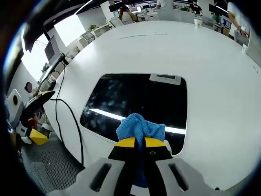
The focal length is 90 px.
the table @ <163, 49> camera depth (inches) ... 10
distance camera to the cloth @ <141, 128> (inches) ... 4
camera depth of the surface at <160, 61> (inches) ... 9
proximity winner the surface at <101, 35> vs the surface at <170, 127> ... surface at <170, 127>
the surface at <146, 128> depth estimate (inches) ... 4
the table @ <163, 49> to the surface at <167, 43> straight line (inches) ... 2
